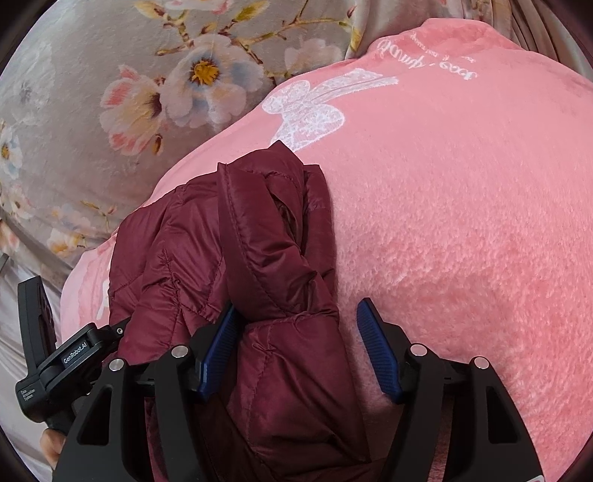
Query: Checking: how far is pixel <380, 292> from my camera right now, in centimetres?
Result: about 11.1 centimeters
Query: How far is pixel <184, 373> from where the picture was taken, in centimetres?
Result: about 6.4 centimeters
Query: Depth ordering question: pixel <343, 50> in front of pixel <255, 227> relative to the camera? Write 1 for yes and 0 for no.
Result: 0
Query: How far is pixel <435, 288> from me, looking through this camera, in centimetres?
Result: about 9.5 centimeters
